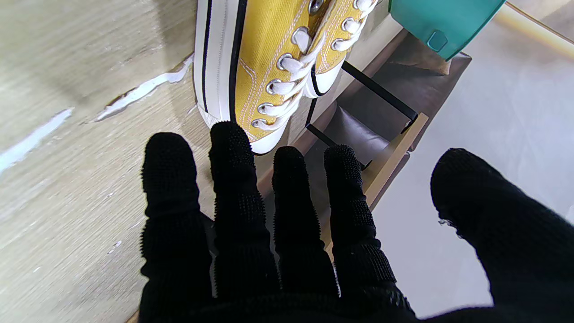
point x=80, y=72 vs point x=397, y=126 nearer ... Point x=80, y=72.
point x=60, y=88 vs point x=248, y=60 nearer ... Point x=60, y=88.
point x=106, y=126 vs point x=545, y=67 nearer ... Point x=106, y=126.
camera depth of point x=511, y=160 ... 55.8 centimeters.
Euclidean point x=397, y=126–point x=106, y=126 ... 56.5 centimeters.
